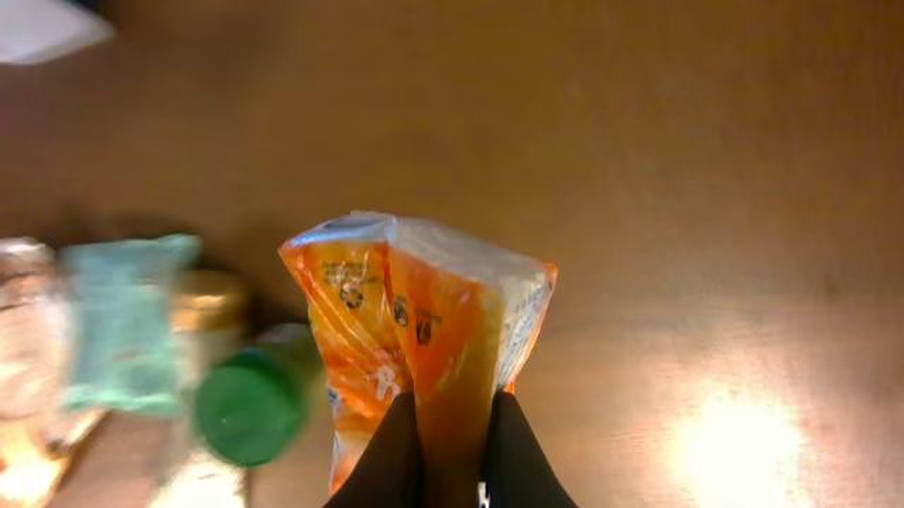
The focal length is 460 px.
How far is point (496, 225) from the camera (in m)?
0.31
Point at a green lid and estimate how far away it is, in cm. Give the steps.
Location: (249, 404)
Edge pixels: (210, 448), (288, 370)
Span in pixels = sqrt((288 - 210)^2 + (448 - 370)^2) = 110 px
True span ≈ 6.6 cm
Distance = focal length * true span / span in pixels = 460 * 6.6 / 110 = 27.6 cm
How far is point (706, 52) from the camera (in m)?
0.27
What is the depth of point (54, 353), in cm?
35.4
